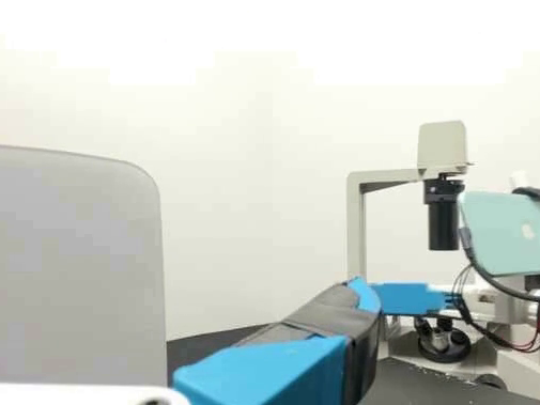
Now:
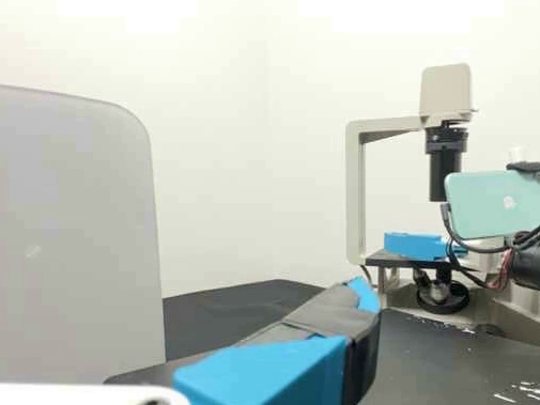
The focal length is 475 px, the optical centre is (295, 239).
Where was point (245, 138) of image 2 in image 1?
[248, 183]
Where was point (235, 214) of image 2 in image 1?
[238, 257]
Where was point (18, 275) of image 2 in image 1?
[28, 326]
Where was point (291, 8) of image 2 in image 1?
[294, 62]
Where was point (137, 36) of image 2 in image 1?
[147, 89]
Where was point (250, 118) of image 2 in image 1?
[254, 164]
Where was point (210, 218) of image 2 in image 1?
[212, 261]
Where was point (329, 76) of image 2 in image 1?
[331, 126]
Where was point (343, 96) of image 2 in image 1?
[344, 145]
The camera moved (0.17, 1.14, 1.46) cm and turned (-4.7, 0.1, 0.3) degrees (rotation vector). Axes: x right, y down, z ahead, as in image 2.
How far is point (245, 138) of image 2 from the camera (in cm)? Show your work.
In image 1: (248, 183)
Lens distortion: small
Corrected for the turn = (248, 183) rotated by (4.7, -0.1, -0.3) degrees = (246, 143)
Disparity in y = 143 - 138 = 5 px, too small to triangulate
Depth by eye ≈ 132.3 cm
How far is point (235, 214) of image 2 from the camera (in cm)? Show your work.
In image 1: (238, 257)
Lens distortion: small
Corrected for the turn = (238, 257) rotated by (4.7, -0.1, -0.3) degrees = (237, 218)
Disparity in y = 218 - 214 = 4 px, too small to triangulate
Depth by eye ≈ 131.6 cm
